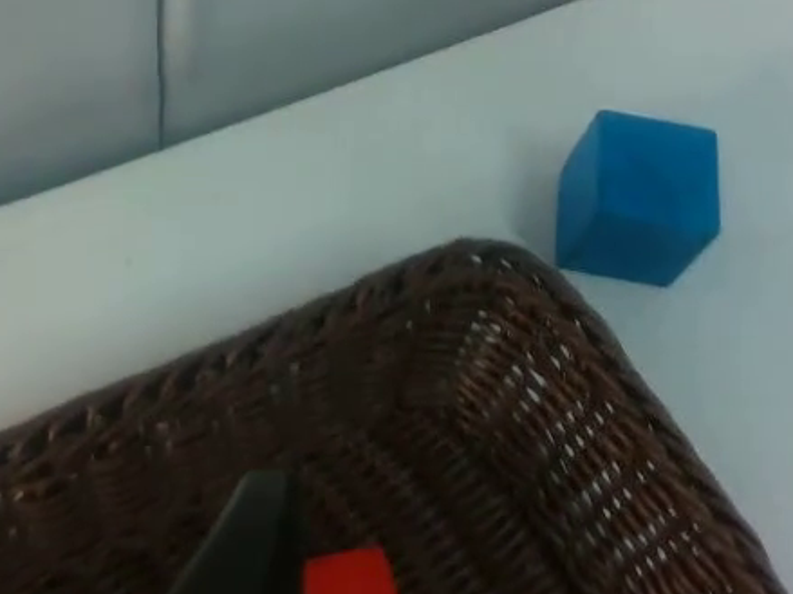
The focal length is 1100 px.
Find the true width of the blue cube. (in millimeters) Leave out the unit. 69
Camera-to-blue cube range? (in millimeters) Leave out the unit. 422
